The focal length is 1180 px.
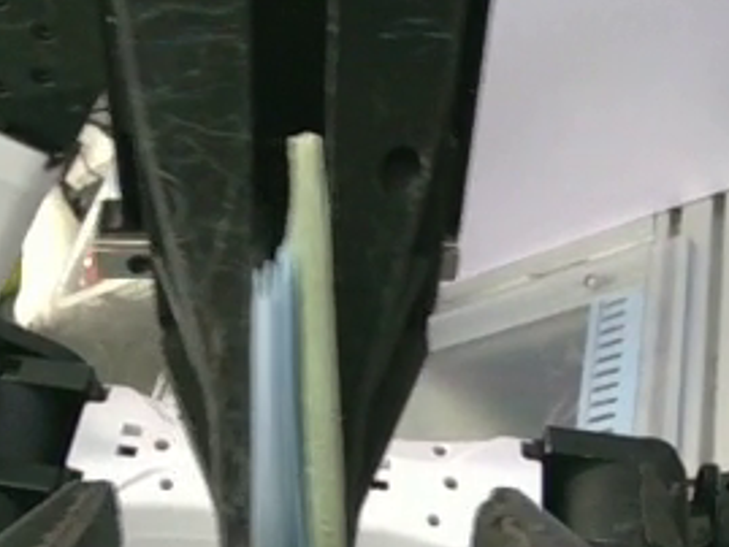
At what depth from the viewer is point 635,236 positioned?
0.78m

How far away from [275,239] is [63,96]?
5.44 inches

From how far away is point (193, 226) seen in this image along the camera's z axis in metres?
0.20

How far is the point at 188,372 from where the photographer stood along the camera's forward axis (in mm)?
237

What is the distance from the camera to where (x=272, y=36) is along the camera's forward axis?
20.2 cm

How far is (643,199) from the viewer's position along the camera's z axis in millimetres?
773

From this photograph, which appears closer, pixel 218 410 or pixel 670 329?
pixel 218 410

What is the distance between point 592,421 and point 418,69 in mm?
532

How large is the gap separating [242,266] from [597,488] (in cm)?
31.3

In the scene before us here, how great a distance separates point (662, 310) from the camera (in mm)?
720

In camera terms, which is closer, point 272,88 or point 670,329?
point 272,88

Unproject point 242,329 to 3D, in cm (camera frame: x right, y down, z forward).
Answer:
(-2.1, 1.0, 19.7)

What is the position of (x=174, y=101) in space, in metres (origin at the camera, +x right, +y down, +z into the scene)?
(-0.031, -0.028, 0.193)

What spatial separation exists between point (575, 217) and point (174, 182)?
24.74 inches

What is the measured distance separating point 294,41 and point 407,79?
0.02 meters

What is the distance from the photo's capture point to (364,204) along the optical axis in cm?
19.8

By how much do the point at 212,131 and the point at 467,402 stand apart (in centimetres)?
60.5

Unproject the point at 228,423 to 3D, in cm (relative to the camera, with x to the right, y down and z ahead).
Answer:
(-2.3, 2.6, 19.7)

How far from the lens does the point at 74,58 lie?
0.31 meters

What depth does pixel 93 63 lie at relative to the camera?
0.31 metres
